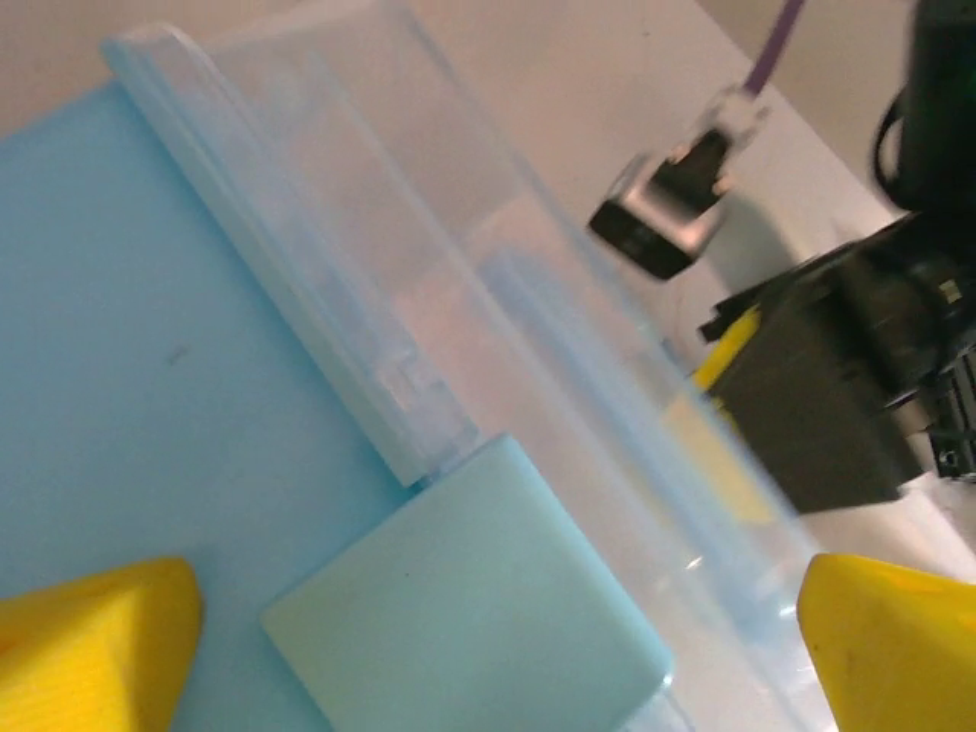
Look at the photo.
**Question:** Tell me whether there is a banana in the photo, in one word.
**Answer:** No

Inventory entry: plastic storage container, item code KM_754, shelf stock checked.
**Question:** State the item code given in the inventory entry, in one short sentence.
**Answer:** The item code is KM_754.

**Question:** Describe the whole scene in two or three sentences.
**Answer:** A light-blue plastic piece with a squarish tab lies across the left and bottom of the view, next to clear plastic with a ridged edge. Two yellow gripper fingers reach in from the lower corners. On the pale surface to the right are a black and silver connector-like item on a purple cable and some dark machinery with a yellow strip.

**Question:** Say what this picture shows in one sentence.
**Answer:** A close-up from a gripper's camera shows a light-blue and clear plastic container on a pale surface, with yellow gripper fingers at the bottom corners and dark equipment on the right.

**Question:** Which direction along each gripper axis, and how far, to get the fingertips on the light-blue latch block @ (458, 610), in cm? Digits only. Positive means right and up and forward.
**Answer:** [-0.7, -1.0, 0.5]

